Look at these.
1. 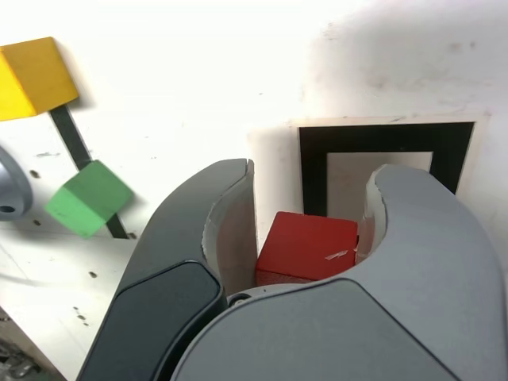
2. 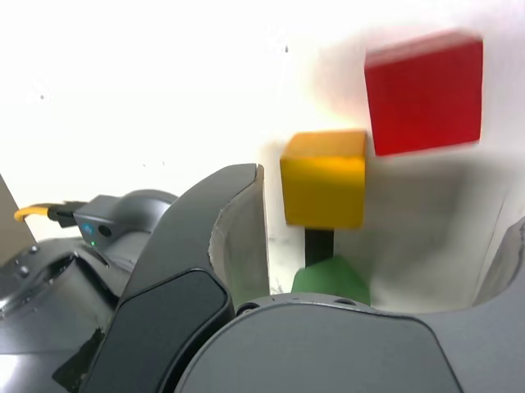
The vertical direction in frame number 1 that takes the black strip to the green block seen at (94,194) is down.
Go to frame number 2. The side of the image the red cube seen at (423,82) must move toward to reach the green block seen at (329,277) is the left.
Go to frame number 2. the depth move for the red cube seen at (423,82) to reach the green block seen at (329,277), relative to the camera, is farther
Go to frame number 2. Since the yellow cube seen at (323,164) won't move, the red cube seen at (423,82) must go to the left in the image to meet it.
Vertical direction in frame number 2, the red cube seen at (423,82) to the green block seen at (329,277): down.
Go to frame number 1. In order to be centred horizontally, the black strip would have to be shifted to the right.
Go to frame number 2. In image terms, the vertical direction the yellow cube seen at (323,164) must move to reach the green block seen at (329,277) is down.
